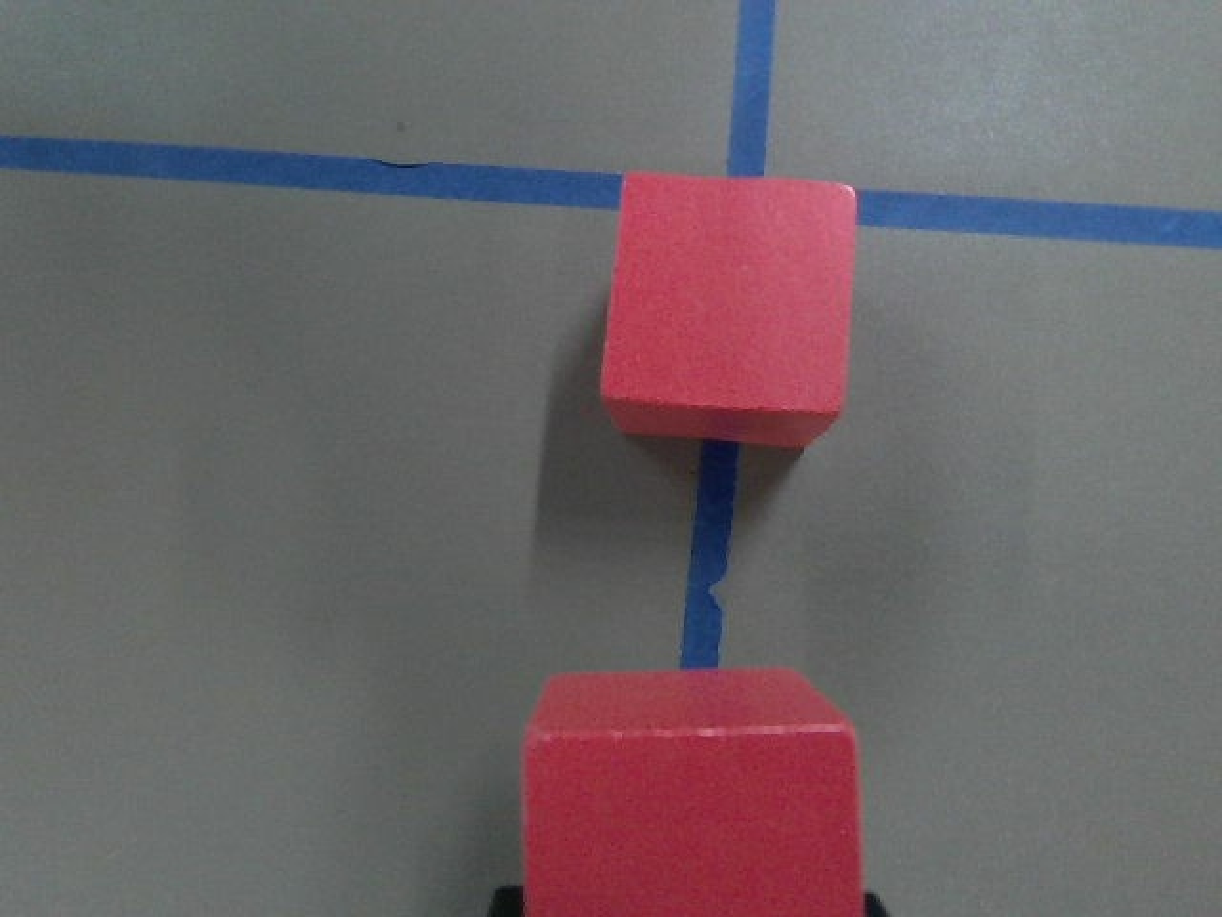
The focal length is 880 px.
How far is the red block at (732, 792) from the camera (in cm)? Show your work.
Physical span ≈ 5.0 cm
Edge pixels: (526, 792), (856, 792)
Apparent span = 856 - 526 = 330 px
Distance from the camera = focal length * physical span / apparent span = 880 * 5.0 / 330 = 13.3 cm
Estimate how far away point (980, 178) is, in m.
0.232
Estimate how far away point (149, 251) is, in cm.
25.1
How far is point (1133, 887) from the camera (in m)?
0.210
